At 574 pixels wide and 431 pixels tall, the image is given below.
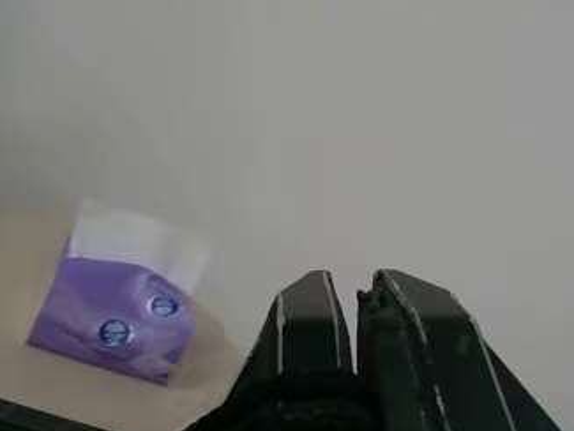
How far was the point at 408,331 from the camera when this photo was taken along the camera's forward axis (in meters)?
0.075

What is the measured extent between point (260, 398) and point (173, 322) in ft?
1.553

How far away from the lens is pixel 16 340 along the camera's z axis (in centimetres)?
51.2

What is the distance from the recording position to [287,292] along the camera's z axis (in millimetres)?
90

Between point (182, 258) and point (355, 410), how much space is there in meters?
0.506

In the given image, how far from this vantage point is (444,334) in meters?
0.073

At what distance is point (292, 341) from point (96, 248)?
488 mm

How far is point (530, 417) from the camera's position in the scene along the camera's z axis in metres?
0.066

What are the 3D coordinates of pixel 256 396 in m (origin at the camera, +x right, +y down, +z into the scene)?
(-0.003, 0.018, 0.068)

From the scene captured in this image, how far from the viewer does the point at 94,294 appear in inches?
20.37

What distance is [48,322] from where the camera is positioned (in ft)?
1.656

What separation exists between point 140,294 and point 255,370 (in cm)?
47.2

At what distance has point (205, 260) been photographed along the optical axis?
577 mm

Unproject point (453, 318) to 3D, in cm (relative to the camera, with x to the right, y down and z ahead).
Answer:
(1.8, 1.1, 7.6)

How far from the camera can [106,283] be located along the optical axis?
0.526m

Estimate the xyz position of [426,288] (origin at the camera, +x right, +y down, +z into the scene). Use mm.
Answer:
(16, 9, 83)
